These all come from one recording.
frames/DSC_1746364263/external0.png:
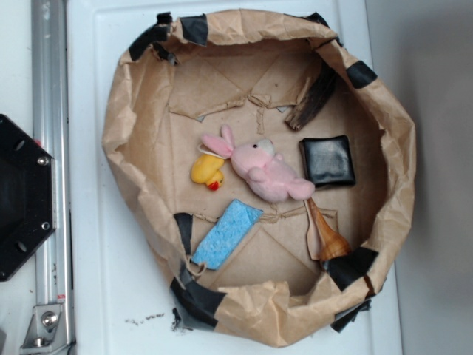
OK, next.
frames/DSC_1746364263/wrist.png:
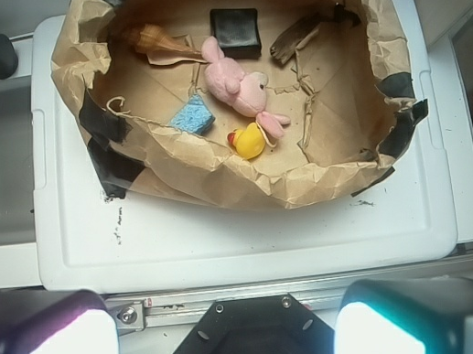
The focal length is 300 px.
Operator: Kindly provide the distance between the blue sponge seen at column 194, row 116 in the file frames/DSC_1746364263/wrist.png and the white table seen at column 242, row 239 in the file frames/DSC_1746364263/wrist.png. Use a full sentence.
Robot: A string stretched from the blue sponge seen at column 194, row 116 in the file frames/DSC_1746364263/wrist.png to the white table seen at column 242, row 239 in the file frames/DSC_1746364263/wrist.png would measure 12.3 cm.
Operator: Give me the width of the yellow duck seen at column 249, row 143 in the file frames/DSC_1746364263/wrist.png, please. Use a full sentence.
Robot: The span of the yellow duck seen at column 249, row 143 in the file frames/DSC_1746364263/wrist.png from edge to edge is 2.8 cm.
